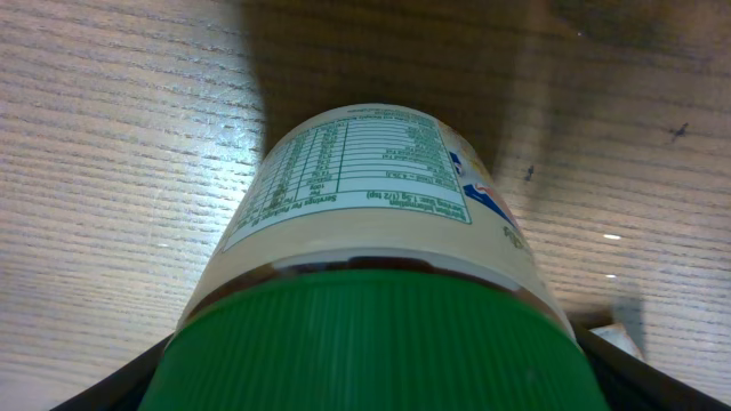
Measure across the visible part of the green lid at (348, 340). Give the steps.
True span: about 6.4 cm
Opposite edges: (173, 340), (570, 340)
Span in pixels = 570 - 173 = 397 px
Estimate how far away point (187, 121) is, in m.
0.100
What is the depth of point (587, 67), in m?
0.089
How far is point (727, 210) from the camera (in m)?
0.110
